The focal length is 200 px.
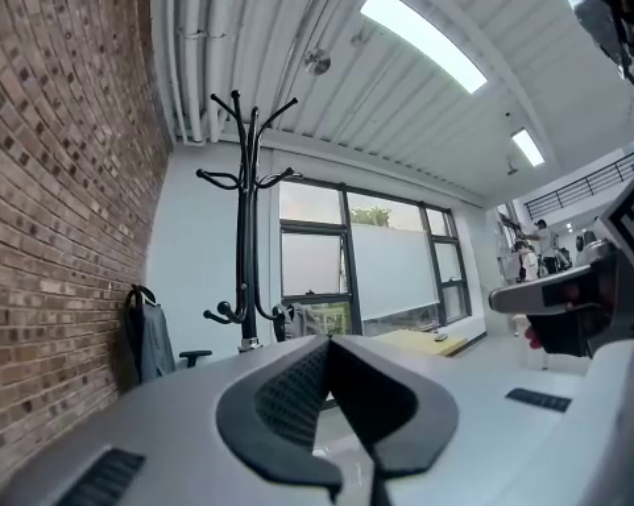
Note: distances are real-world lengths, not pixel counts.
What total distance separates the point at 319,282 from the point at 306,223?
711 mm

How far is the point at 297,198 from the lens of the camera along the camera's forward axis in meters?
2.38

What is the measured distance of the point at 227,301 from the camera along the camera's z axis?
1585 mm

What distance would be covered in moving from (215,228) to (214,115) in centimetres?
96.4

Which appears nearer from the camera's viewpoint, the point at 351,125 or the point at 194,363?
the point at 194,363

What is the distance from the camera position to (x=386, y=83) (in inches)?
57.02

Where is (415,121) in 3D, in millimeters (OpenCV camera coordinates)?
(1138, -1522, 1881)

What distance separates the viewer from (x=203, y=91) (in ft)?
4.20

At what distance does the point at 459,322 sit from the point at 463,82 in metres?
3.34

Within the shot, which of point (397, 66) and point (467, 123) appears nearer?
point (397, 66)

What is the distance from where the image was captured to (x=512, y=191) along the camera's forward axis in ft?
9.46

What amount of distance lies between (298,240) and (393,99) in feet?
6.09

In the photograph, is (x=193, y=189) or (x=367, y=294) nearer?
(x=193, y=189)

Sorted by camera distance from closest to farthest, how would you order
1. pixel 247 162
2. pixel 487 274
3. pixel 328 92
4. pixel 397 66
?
pixel 247 162
pixel 397 66
pixel 328 92
pixel 487 274

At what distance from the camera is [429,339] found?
113.8 cm

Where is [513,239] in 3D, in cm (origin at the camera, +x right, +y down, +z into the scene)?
(455.6, -26.6, 343.5)

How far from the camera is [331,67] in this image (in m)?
1.33

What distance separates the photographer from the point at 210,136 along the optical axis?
154.8cm

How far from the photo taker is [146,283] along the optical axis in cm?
136.0

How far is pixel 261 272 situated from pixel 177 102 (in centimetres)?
156.6

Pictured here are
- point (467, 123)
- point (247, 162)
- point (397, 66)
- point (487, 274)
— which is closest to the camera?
point (247, 162)

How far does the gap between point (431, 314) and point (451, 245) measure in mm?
1398

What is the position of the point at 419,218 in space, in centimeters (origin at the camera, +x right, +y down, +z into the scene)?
(175.4, -59.0, 311.7)
